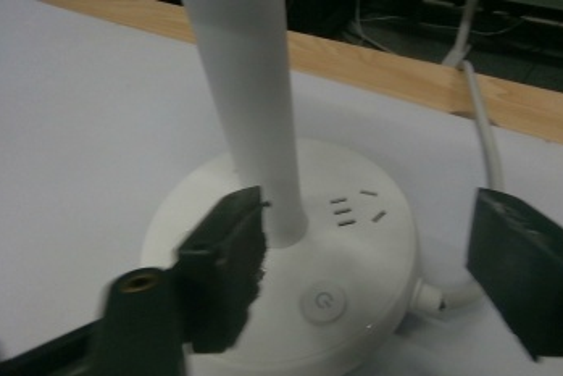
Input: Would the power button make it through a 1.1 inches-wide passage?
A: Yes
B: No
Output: A
